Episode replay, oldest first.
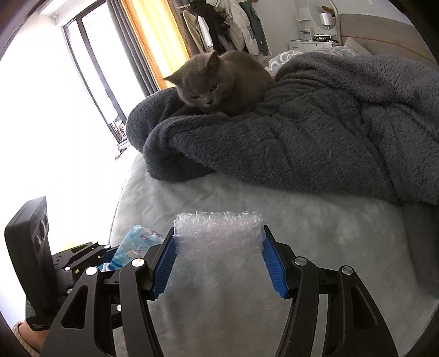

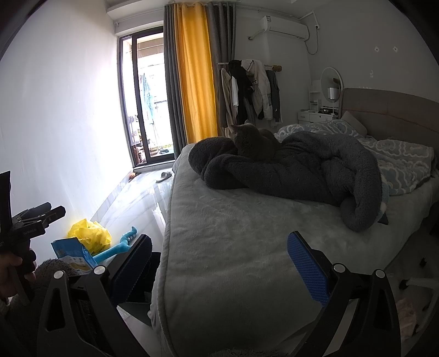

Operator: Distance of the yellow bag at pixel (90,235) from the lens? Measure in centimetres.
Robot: 84.2
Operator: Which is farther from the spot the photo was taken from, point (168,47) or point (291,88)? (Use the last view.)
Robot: point (291,88)
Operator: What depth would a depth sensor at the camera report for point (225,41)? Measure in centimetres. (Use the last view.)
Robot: 167.2
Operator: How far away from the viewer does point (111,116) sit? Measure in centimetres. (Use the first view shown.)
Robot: 185.3
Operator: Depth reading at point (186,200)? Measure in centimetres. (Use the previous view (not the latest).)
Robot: 29.5
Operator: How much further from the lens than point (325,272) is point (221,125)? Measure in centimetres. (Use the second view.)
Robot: 194.0
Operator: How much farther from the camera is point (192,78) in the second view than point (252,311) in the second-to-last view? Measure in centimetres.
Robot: 165.0
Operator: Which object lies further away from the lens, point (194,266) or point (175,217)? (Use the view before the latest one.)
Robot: point (175,217)
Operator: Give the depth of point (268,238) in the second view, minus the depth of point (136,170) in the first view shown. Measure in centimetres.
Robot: -10.1
